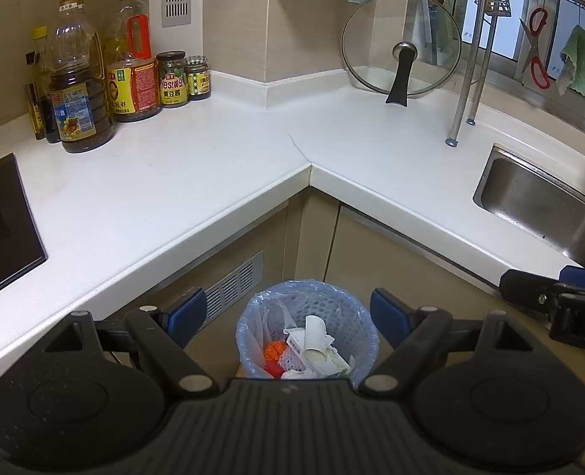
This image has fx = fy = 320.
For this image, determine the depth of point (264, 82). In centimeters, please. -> 60.1 centimeters
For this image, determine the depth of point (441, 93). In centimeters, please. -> 77.8 centimeters
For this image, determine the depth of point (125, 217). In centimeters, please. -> 35.1 centimeters
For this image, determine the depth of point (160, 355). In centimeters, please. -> 7.1 centimeters
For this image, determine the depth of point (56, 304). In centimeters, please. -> 24.7 centimeters
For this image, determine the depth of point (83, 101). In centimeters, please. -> 41.1 centimeters
